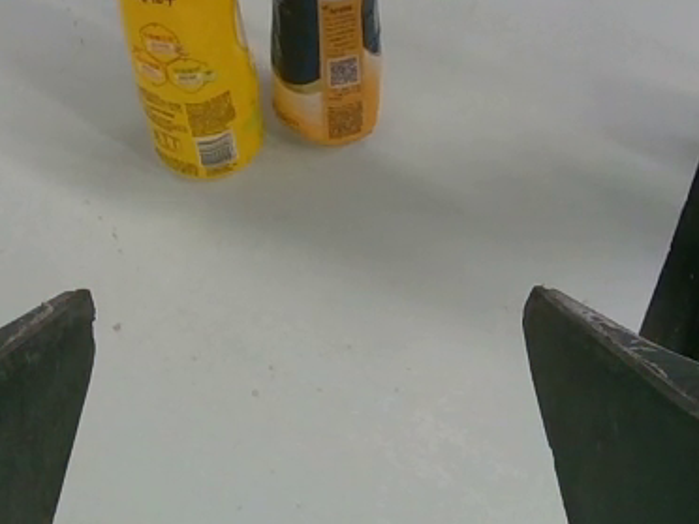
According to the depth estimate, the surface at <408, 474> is 36.9 cm from the camera.
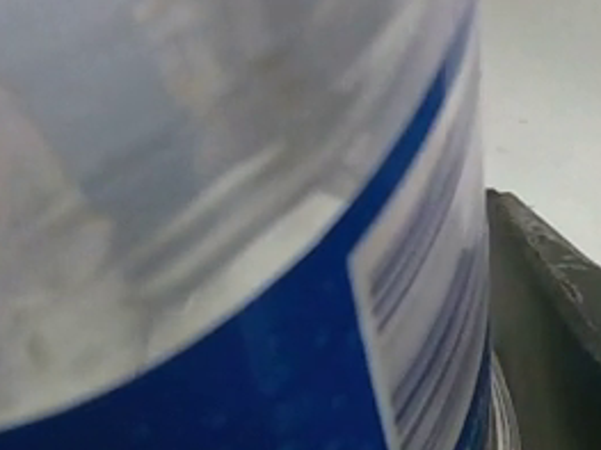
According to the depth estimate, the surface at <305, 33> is 29.9 cm from the camera.
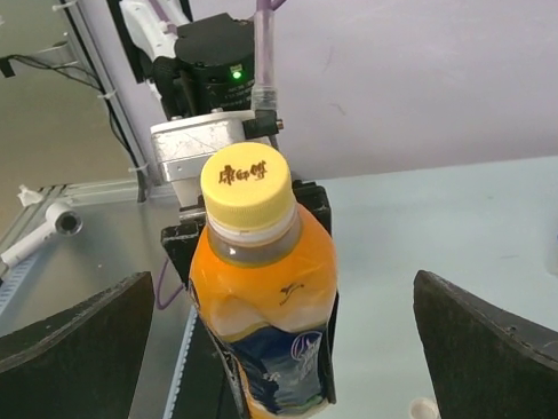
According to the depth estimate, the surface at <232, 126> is 20.3 cm from the camera.
